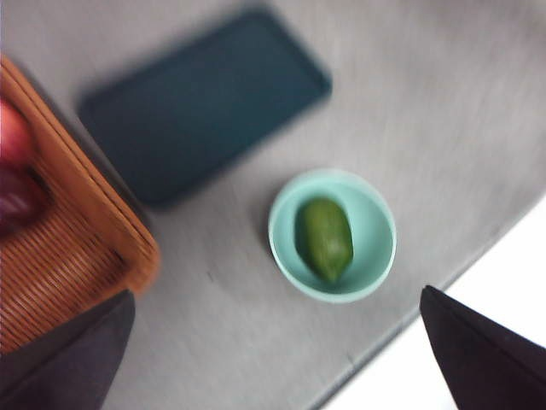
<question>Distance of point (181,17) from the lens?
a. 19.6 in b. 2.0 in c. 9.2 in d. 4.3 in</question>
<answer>a. 19.6 in</answer>
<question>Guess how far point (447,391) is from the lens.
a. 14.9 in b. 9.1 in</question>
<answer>a. 14.9 in</answer>
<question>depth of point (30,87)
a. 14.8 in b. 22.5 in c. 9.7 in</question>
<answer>a. 14.8 in</answer>
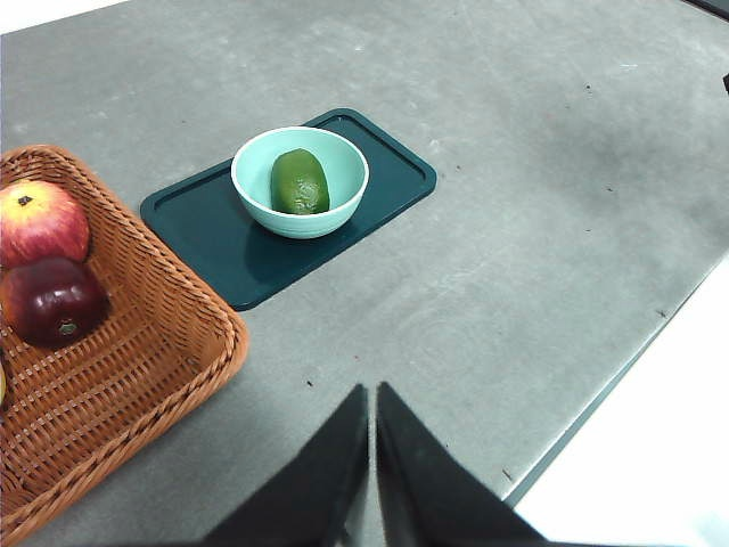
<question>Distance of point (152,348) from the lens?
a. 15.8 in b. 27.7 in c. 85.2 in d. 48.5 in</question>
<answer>a. 15.8 in</answer>
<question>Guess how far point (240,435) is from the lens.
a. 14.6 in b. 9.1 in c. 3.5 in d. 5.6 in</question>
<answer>a. 14.6 in</answer>
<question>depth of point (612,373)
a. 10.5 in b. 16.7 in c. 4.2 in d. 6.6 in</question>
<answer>b. 16.7 in</answer>
